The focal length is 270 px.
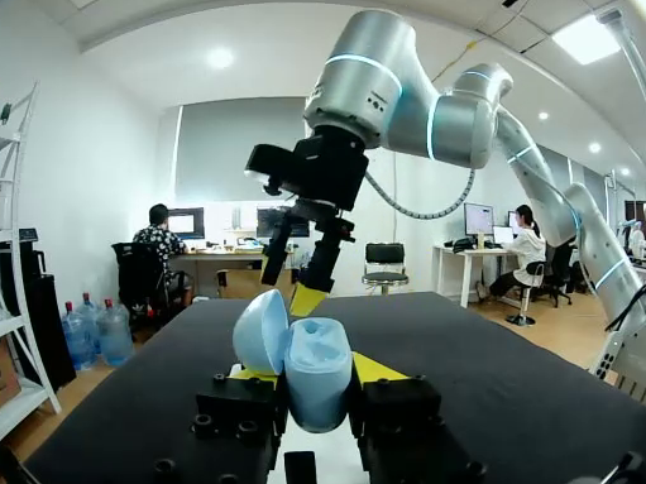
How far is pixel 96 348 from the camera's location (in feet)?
4.273

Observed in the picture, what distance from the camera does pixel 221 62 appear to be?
1938mm

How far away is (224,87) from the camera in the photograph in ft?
7.994

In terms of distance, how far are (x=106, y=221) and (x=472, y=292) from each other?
13.442 feet

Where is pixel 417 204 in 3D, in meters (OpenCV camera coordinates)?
(1.114, -0.452, 2.981)

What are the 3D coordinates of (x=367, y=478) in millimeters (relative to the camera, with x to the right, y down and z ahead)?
(35, 178, 140)

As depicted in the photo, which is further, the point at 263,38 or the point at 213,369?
the point at 263,38

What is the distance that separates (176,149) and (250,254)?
5.686 ft

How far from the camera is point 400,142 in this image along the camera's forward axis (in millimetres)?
327

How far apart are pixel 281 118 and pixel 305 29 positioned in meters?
1.287

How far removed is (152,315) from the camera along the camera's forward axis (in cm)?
167.9

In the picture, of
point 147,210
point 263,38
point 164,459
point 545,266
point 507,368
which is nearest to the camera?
point 164,459

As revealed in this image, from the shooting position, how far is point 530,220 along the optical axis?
2195 millimetres

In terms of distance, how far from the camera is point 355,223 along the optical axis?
2.936 metres

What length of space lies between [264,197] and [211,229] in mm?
693

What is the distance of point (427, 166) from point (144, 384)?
123.88 inches

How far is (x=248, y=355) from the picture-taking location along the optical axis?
0.298ft

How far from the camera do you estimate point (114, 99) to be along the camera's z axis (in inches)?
66.55

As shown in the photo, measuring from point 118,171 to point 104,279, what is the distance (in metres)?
1.044

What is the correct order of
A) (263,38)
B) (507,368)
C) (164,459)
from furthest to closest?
(263,38), (507,368), (164,459)

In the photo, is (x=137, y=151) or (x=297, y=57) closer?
(x=297, y=57)

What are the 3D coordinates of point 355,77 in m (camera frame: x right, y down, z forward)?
(0.034, -0.169, 0.235)

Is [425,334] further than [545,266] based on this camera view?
No
